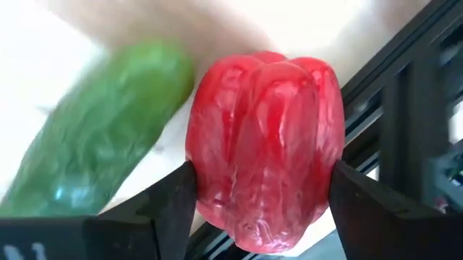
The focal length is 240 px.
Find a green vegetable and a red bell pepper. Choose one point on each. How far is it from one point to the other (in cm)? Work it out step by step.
Green vegetable: at (98, 134), depth ≈ 8.0 cm
Red bell pepper: at (265, 132), depth ≈ 7.9 cm
Offset across the image ≈ 5.7 cm
Depth offset = 8.0 - 7.9 = 0.1 cm
Straight-line distance = √(offset across the image² + depth offset²) = √(5.7² + 0.1²) = 5.7 cm
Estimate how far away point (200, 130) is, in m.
0.092
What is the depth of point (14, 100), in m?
0.098
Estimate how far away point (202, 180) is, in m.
0.097
